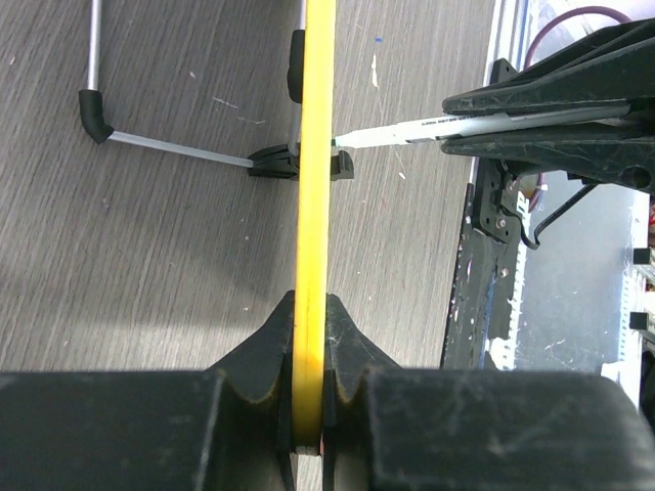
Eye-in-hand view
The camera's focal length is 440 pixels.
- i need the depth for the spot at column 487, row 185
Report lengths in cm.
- 46.0 cm.
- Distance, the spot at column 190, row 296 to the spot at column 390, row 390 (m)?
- 0.237 m.
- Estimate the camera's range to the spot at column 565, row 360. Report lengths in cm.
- 58.7 cm.
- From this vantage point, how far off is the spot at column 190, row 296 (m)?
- 0.254 m.
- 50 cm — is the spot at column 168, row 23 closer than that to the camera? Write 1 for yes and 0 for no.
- 1
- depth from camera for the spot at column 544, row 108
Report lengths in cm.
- 16.7 cm.
